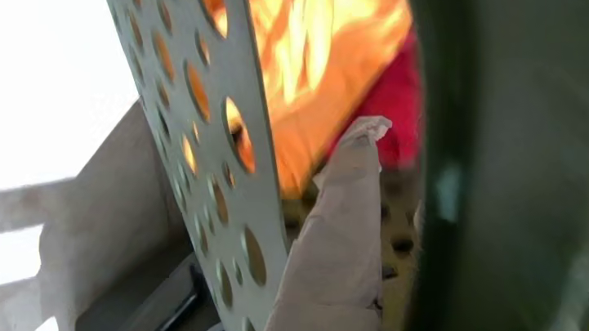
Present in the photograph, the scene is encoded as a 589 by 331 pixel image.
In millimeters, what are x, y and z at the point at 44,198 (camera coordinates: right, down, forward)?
(-227, 30, 510)

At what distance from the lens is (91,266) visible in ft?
1.810

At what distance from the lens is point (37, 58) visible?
18.40 inches

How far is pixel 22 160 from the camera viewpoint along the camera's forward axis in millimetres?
491

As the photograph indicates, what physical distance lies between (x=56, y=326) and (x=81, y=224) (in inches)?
4.62

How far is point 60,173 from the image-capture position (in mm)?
507

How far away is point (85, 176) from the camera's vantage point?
0.517 meters

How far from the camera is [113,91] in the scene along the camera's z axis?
50.0 cm

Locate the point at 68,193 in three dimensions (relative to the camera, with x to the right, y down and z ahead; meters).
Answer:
(-0.209, 0.026, 0.517)

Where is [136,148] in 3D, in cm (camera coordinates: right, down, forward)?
(-15.0, -1.6, 52.6)

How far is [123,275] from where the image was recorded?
57.0 centimetres

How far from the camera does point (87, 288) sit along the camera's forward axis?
55.7cm

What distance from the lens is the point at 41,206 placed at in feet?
1.676

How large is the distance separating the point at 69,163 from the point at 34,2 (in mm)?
140
